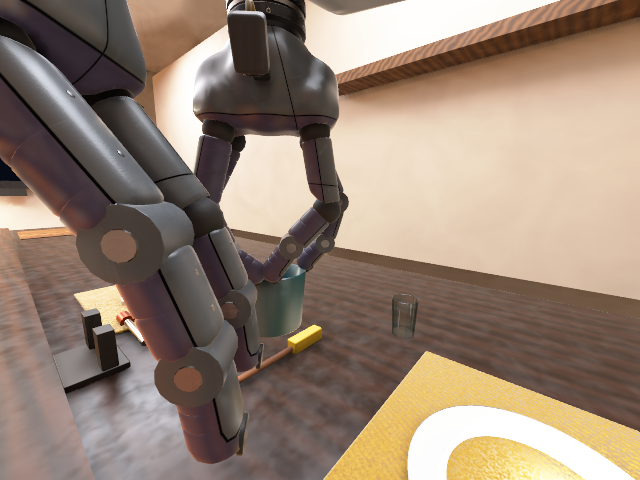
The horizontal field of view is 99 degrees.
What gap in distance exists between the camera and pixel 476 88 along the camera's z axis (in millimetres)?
1146

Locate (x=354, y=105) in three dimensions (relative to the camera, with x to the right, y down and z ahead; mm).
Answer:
(194, -757, 1527)

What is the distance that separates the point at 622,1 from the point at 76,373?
1689 mm

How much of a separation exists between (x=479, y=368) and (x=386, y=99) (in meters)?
1.290

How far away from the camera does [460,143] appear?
3.975ft

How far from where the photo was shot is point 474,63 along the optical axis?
1.138 m

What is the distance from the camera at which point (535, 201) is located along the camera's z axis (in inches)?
42.12

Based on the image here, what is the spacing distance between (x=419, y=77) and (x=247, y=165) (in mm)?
1439

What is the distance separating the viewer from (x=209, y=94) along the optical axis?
0.183 meters

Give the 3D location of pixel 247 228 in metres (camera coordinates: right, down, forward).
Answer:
(-0.629, -0.100, 2.355)

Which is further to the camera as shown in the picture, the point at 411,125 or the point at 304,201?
the point at 304,201

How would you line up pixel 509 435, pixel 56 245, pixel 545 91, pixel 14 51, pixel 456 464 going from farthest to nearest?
pixel 56 245 → pixel 545 91 → pixel 509 435 → pixel 456 464 → pixel 14 51

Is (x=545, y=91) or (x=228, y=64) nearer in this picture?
(x=228, y=64)

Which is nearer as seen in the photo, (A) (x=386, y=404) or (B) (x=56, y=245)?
(A) (x=386, y=404)

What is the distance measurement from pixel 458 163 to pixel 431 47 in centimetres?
48.5

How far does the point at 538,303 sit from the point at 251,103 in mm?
1177

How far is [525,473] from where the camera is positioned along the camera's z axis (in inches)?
14.61

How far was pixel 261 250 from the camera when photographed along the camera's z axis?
5.791 feet

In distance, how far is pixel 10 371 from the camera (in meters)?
0.557

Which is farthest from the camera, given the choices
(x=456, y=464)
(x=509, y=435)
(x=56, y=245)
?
(x=56, y=245)

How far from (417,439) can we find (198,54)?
3148mm

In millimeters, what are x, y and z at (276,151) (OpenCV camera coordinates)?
(-319, -649, 1989)

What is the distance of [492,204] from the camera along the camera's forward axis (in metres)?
1.164
